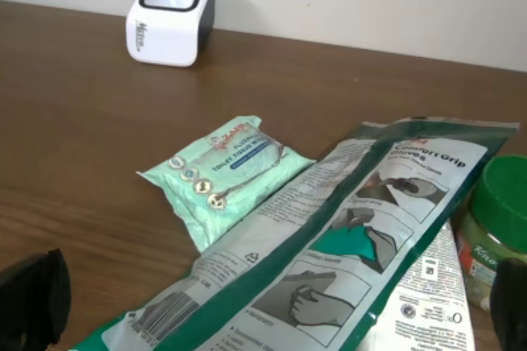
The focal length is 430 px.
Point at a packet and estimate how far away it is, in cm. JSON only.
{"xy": [234, 166], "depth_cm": 33.4}
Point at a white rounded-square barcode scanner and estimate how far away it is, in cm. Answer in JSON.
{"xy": [172, 12], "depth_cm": 52.3}
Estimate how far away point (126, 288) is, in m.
0.279
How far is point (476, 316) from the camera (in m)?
0.275
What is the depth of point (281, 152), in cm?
35.7
